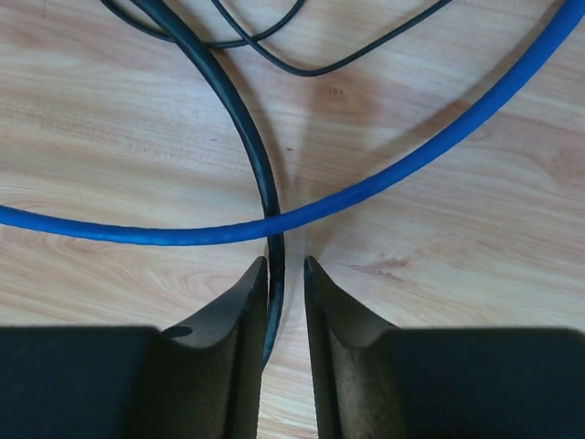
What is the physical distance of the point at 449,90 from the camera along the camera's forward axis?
10.8 centimetres

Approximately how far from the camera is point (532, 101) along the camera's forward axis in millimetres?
107

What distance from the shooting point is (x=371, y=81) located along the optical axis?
4.31 inches

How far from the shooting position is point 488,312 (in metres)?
0.152

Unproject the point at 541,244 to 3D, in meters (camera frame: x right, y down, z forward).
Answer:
(0.095, 0.010, 0.132)

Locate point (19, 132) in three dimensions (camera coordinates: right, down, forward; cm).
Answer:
(-10.3, -3.3, 13.4)

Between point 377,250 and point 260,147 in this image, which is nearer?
point 260,147

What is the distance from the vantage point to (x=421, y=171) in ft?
0.402

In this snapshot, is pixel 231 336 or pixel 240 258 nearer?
pixel 231 336

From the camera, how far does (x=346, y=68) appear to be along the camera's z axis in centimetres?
10.8

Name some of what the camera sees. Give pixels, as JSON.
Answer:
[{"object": "thick black cable", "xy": [261, 174]}]

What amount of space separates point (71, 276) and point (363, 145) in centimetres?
15.1

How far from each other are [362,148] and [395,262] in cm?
5.1

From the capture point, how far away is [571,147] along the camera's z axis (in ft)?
0.369

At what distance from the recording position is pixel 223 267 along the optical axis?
0.514 ft

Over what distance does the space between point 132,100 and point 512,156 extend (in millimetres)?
130

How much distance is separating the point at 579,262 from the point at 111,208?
0.187 meters

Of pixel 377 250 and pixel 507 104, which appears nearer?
pixel 507 104
